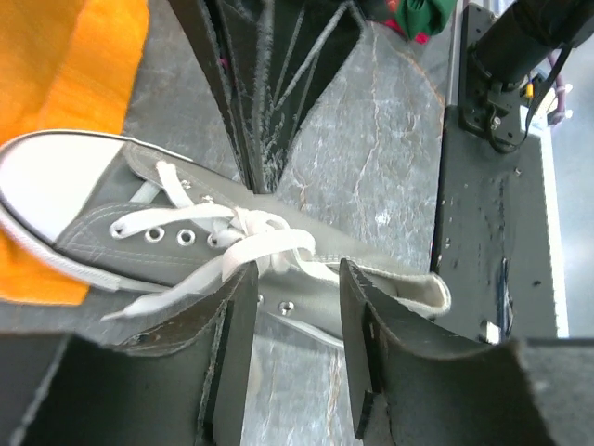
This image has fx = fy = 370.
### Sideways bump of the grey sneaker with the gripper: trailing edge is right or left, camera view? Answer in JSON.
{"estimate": "right"}

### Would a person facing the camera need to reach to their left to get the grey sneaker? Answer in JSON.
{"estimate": "no"}

